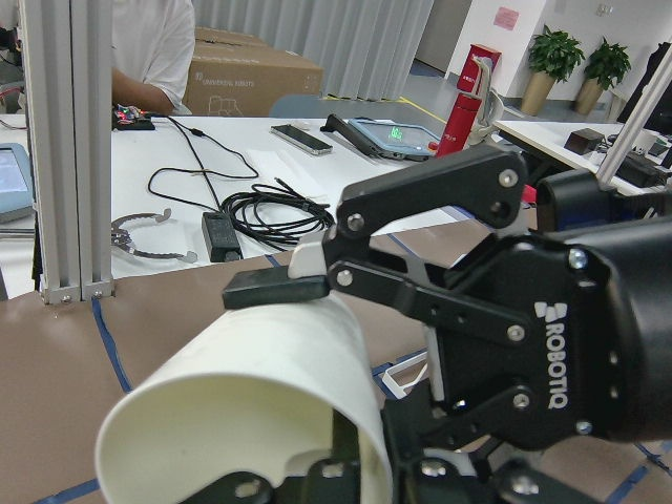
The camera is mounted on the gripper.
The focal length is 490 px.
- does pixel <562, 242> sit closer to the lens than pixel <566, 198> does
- Yes
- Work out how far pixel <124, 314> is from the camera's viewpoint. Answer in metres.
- 0.529m
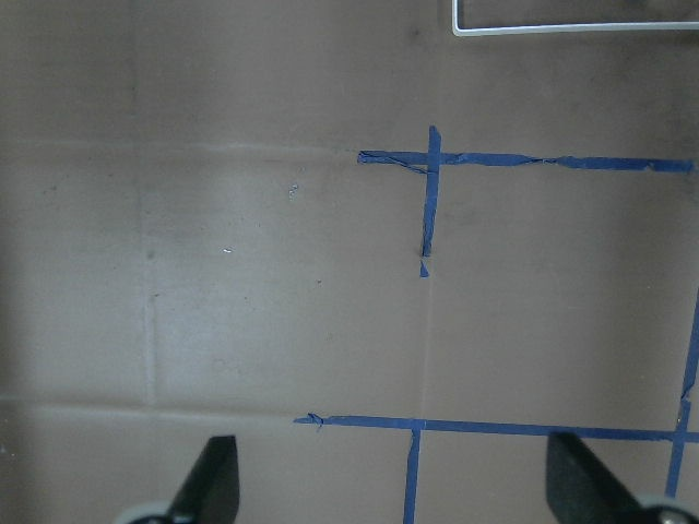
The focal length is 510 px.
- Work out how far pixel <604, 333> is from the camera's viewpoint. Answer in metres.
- 0.448m
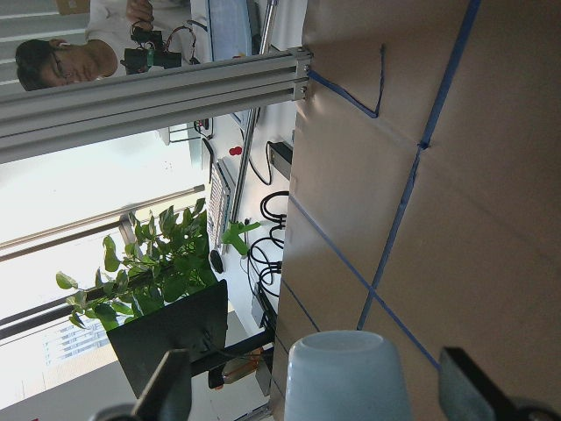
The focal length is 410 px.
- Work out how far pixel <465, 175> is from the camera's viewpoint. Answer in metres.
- 0.388m
